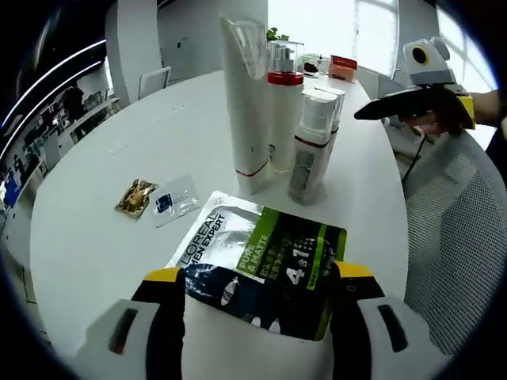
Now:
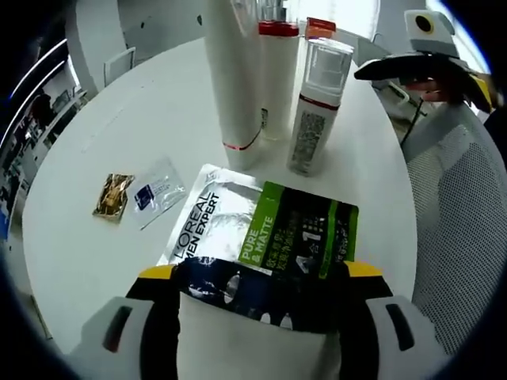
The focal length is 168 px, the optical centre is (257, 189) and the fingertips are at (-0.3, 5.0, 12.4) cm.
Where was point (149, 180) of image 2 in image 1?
[170, 190]
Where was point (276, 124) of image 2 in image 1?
[282, 158]
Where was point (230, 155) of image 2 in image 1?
[240, 179]
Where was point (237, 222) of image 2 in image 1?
[238, 238]
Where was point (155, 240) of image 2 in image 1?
[168, 240]
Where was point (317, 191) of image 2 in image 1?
[309, 216]
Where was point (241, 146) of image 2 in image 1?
[248, 173]
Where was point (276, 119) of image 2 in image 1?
[282, 154]
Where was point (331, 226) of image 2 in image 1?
[320, 245]
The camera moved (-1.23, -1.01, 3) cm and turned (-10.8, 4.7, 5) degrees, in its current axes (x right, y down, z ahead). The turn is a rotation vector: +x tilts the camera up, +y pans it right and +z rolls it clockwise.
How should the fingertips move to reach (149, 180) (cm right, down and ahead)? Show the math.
Same point in image 1: (170, 190)
Lens distortion: too large to triangulate
Depth ≈ 16.4 cm
Right of the camera ≈ -12.4 cm
Down from the camera ≈ -1.0 cm
Offset = (right, down, depth) − fingertips = (-12.4, -1.0, 16.4) − (-0.3, 5.0, 12.4) = (-12.1, -6.0, 4.0) cm
Between the fingers? no
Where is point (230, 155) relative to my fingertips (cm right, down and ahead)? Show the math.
Same point in image 1: (240, 179)
Lens distortion: small
Corrected for the turn = (240, 179) rotated by (10.8, -4.7, -5) degrees = (223, 148)
Parallax in x = 223 − 230 = -7 px, too small to triangulate
Depth ≈ 15.3 cm
Right of the camera = (x − centre x) × depth ÷ focal length = (230 − 257) × 15.3 ÷ 168 = -2.5 cm
Down from the camera = (y − centre y) × depth ÷ focal length = (155 − 189) × 15.3 ÷ 168 = -3.1 cm
Offset = (right, down, depth) − fingertips = (-2.5, -3.1, 15.3) − (-0.3, 5.0, 12.4) = (-2.2, -8.1, 2.9) cm
Between the fingers? no
